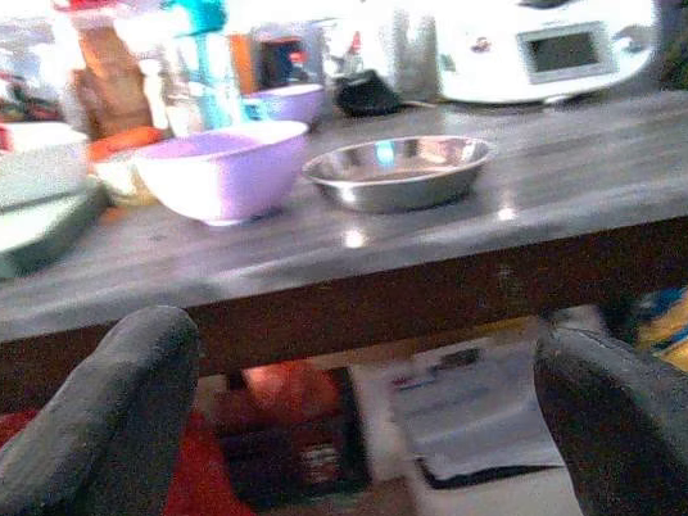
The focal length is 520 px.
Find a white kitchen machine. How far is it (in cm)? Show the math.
Position in the image: (505, 50)
Endpoints: (438, 51), (653, 51)
Size in pixels = 653 − 438 = 215 px
Actual size ≈ 29.0 cm
Depth = focal length × actual size ÷ size in pixels = 520 × 29.0 ÷ 215 = 70.1 cm
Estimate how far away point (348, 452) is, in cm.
106.8
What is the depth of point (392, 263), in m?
0.355
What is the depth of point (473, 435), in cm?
82.2
